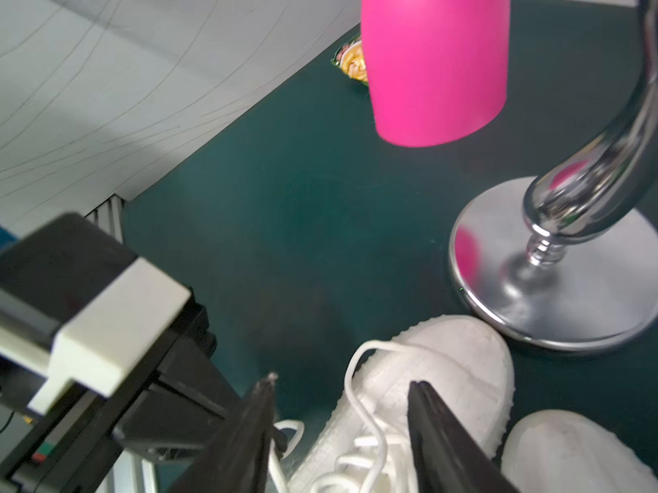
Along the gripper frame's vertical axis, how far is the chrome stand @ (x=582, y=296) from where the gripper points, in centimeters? 3.8 down
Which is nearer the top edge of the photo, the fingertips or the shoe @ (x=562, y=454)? the fingertips
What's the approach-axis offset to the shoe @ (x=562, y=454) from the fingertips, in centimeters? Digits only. 3.1
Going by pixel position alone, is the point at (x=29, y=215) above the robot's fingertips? yes
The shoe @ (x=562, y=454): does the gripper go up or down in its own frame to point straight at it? down
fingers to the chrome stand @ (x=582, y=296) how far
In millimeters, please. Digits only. 216
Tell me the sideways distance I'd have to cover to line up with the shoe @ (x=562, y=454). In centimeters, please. 13.4 right
